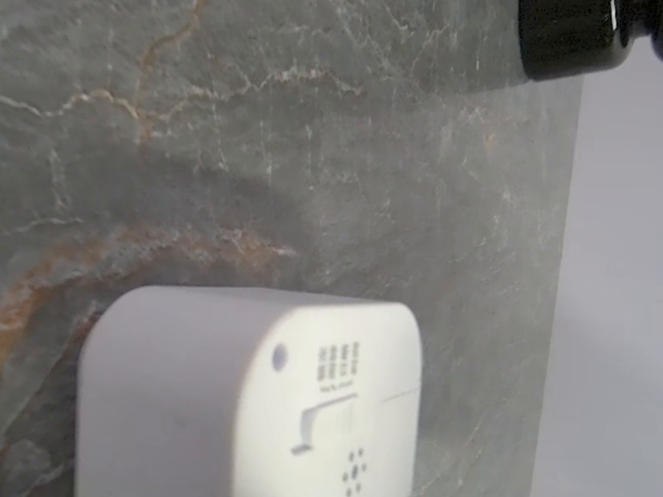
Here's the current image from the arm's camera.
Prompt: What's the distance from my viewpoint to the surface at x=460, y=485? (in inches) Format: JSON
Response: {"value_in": 14}

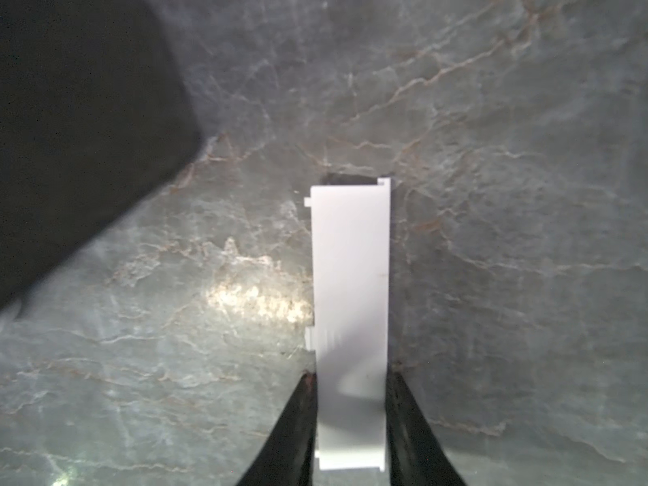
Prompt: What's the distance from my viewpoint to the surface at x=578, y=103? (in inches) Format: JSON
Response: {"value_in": 3}

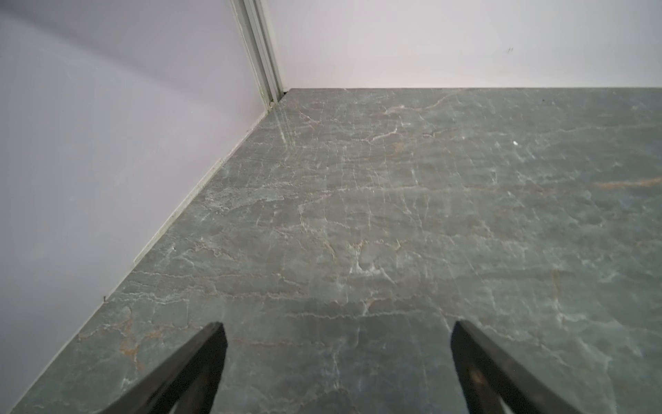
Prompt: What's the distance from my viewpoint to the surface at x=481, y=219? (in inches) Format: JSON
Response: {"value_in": 8}

